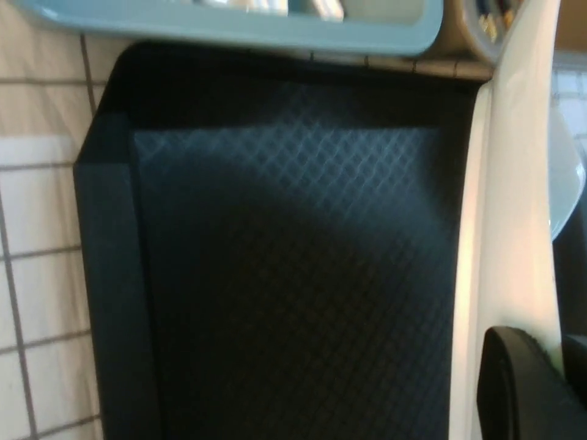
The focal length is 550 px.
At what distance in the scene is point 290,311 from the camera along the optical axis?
331 millimetres

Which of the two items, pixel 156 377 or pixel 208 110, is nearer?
pixel 156 377

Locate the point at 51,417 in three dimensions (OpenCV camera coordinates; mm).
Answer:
(-108, 89, 256)

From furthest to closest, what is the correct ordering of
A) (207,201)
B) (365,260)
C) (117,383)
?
1. (365,260)
2. (207,201)
3. (117,383)

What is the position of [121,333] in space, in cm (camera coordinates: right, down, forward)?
(-7.6, 5.1, 25.1)

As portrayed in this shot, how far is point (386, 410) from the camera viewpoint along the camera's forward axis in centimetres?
36.6

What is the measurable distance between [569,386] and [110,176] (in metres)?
0.22

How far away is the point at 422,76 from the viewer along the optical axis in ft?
1.34

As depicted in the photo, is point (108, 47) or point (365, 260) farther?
point (365, 260)

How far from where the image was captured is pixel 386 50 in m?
0.28

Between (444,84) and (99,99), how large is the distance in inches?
10.23

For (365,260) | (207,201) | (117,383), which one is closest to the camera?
(117,383)

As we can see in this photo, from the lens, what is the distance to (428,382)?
1.279 ft

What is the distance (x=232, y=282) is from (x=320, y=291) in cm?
6.1

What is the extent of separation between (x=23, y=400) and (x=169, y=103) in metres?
0.16

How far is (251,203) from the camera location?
0.33m

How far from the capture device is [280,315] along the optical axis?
327 millimetres

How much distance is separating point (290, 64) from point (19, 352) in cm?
21.3

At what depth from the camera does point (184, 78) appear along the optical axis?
0.31 m

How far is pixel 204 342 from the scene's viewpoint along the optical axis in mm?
299

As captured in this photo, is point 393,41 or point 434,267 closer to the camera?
point 393,41

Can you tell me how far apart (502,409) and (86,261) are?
20.0 cm

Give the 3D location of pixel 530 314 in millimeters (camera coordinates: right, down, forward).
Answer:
(48, 19, 108)
